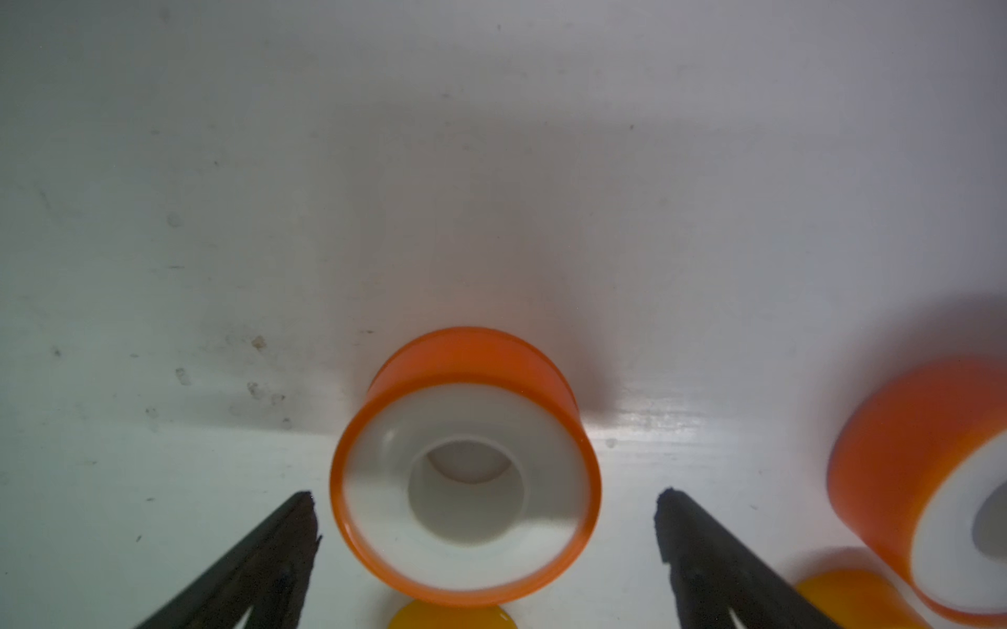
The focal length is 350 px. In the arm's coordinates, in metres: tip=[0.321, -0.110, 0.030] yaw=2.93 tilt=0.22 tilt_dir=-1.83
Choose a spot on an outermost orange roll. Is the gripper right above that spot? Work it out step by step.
Outermost orange roll: at (498, 496)
Going straight down, the gripper lands at: (498, 502)
Offset right in the image ≈ -0.001 m
Offset up in the image ≈ -0.002 m
Image right, in the arm's axes = (cos(yaw), sin(yaw)) = (cos(2.93), sin(2.93)) = (-0.978, 0.210)
Image up, in the arm's axes = (-sin(yaw), cos(yaw)) = (-0.210, -0.978)
Move = offset right · image right + offset up · image up = -0.001 · (-0.978, 0.210) + (-0.002) · (-0.210, -0.978) = (0.001, 0.002) m
Goal = tip + move = (0.321, -0.110) + (0.001, 0.002) = (0.322, -0.108) m
Length of the move = √(0.001² + 0.002²) = 0.002 m
Lined up (within 0.02 m)? 0.002 < 0.02, so yes
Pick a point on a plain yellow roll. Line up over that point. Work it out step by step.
Plain yellow roll: at (858, 599)
Going straight down, the gripper lands at: (498, 502)
Offset right in the image ≈ 0.124 m
Offset up in the image ≈ -0.049 m
Image right, in the arm's axes = (cos(yaw), sin(yaw)) = (cos(2.93), sin(2.93)) = (-0.978, 0.210)
Image up, in the arm's axes = (-sin(yaw), cos(yaw)) = (-0.210, -0.978)
Move = offset right · image right + offset up · image up = 0.124 · (-0.978, 0.210) + (-0.049) · (-0.210, -0.978) = (-0.111, 0.074) m
Goal = tip + move = (0.321, -0.110) + (-0.111, 0.074) = (0.210, -0.036) m
Length of the move = √((-0.111)² + 0.074²) = 0.133 m
Lined up before the move (within 0.02 m)? 0.133 ≥ 0.02, so no
